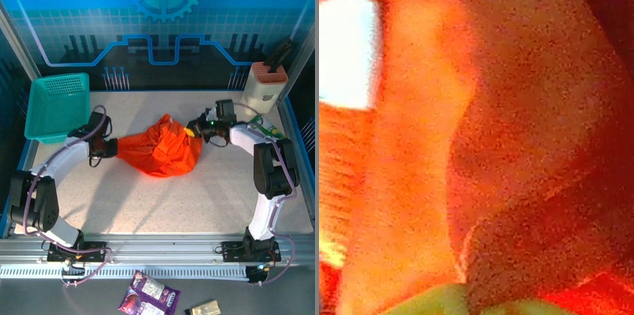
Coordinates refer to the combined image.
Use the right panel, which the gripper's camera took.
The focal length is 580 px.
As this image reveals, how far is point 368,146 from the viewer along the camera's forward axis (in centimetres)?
13.9

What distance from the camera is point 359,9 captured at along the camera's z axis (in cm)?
13.7

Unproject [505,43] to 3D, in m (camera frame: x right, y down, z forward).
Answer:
(0.006, -0.024, 0.120)

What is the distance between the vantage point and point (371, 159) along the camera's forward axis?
13.7cm

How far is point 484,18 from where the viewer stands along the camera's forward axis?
0.399 ft

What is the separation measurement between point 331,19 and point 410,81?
0.028 metres

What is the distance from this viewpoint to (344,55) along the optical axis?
0.138m

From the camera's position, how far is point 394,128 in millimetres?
132

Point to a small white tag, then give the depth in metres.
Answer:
[341,49], 0.138 metres

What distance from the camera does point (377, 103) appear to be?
5.41 inches

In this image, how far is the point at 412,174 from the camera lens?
126 millimetres

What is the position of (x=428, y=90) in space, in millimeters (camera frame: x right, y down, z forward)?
(-11, -15, 126)
